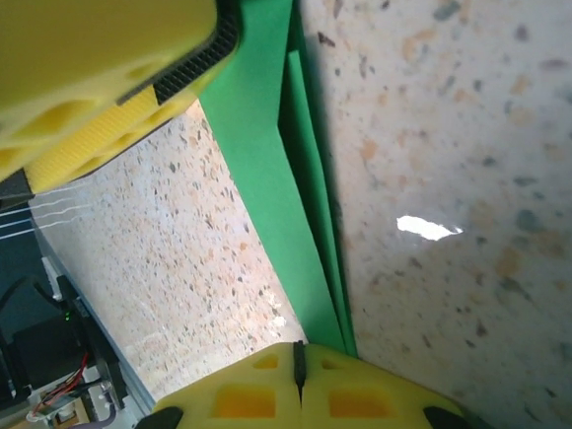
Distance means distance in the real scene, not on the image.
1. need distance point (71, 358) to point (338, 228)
about 42.6 cm
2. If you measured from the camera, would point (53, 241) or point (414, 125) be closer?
point (414, 125)
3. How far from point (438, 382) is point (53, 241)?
about 51.1 cm
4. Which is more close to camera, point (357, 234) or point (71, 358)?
point (357, 234)
